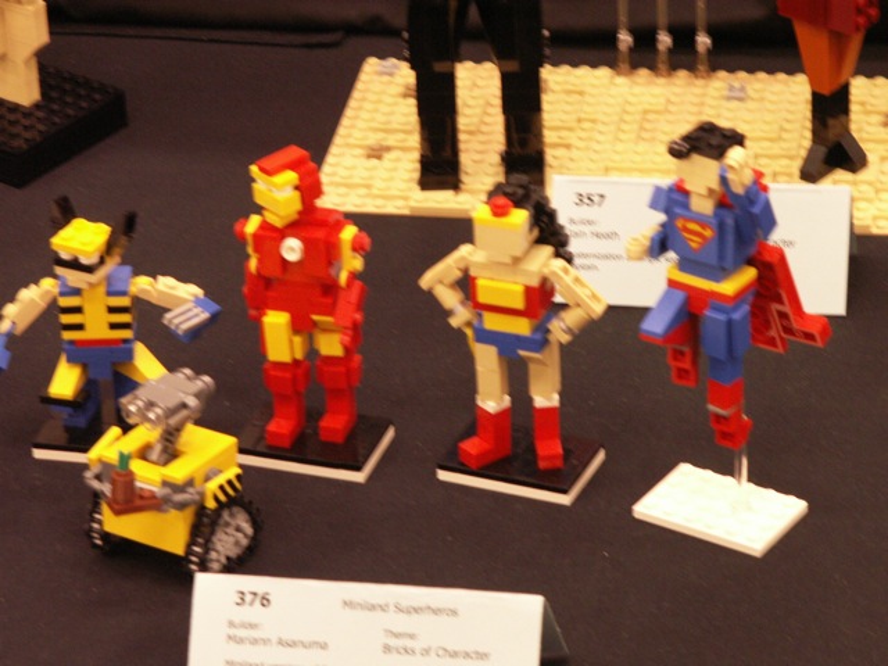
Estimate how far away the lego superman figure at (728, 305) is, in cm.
121.8
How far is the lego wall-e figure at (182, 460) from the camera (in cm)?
122.6
